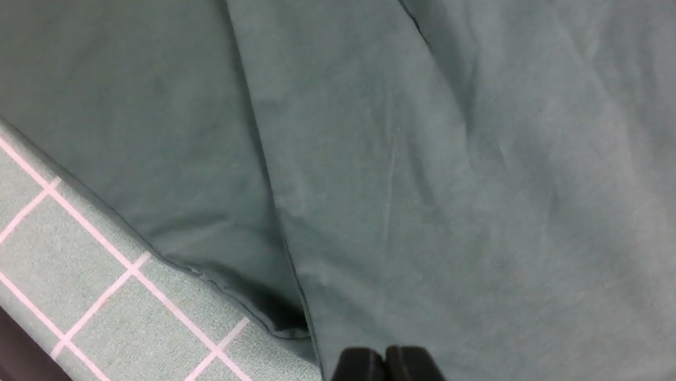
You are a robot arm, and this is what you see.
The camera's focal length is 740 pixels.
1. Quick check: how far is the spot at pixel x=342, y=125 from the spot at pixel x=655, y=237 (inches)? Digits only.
5.2
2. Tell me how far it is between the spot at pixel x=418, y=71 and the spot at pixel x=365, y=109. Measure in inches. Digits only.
1.0
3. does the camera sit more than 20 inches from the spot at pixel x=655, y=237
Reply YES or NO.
NO
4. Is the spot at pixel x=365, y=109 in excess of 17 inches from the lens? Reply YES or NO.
NO
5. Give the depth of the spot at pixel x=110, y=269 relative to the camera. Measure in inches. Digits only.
12.2
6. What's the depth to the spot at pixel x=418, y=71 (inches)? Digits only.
11.8
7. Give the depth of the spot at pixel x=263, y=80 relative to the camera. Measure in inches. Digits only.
12.0
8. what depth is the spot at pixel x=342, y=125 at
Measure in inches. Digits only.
11.9
